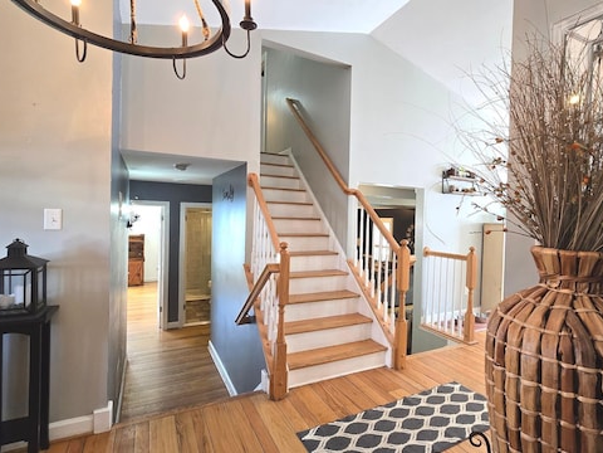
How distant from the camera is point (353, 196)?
11.6 feet

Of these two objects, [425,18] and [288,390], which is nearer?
[288,390]

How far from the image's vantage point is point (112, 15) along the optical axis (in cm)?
214

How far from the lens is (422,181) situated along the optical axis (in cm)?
416

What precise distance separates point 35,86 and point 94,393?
189 cm

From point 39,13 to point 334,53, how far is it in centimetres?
300

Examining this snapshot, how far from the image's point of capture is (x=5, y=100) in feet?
6.45

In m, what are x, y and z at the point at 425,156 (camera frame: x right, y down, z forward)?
(1.65, -0.92, 4.14)

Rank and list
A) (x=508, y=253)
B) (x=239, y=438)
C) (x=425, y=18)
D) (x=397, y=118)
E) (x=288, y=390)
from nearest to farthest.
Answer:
(x=508, y=253) < (x=239, y=438) < (x=288, y=390) < (x=425, y=18) < (x=397, y=118)

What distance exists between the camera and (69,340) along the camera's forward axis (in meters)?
2.08

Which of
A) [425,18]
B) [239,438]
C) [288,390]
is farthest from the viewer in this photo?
[425,18]

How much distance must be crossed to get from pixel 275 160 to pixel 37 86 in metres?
3.03

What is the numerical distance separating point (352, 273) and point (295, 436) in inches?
68.9

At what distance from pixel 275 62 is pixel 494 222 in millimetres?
4387

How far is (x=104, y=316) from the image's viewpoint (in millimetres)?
2146

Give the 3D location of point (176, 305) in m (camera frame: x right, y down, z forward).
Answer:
(-2.16, 1.37, 5.82)

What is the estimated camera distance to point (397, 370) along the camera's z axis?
9.12ft

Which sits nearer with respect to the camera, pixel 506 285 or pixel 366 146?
pixel 506 285

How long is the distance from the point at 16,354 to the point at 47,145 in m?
1.24

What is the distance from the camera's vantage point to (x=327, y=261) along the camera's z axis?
3.66 metres

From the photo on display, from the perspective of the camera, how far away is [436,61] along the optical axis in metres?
3.82

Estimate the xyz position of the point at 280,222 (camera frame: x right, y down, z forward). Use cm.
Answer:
(-23, -5, 383)

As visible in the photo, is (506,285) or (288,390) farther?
(288,390)
